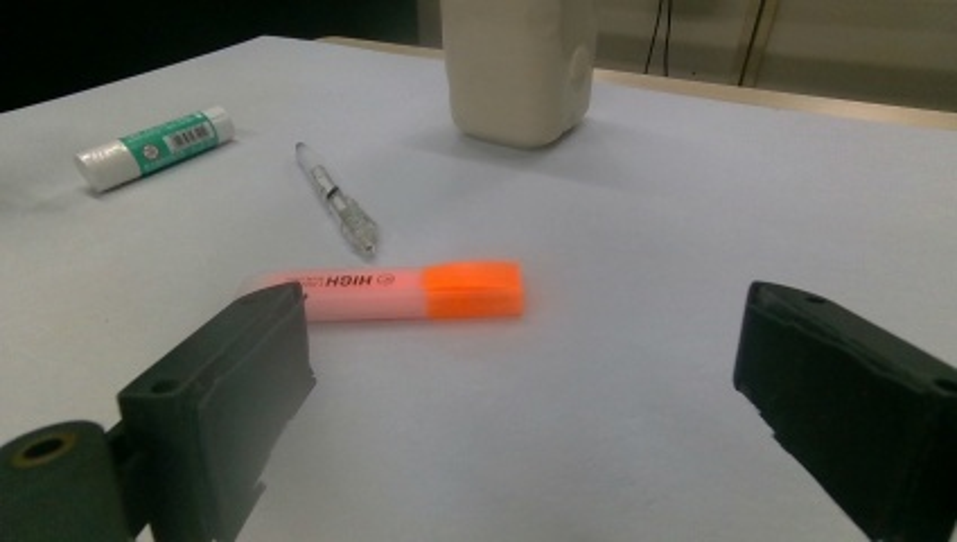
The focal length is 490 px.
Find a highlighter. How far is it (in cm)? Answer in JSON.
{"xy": [398, 292], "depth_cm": 19.9}
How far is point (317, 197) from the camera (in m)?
0.291
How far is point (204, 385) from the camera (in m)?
0.063
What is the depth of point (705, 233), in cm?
24.0
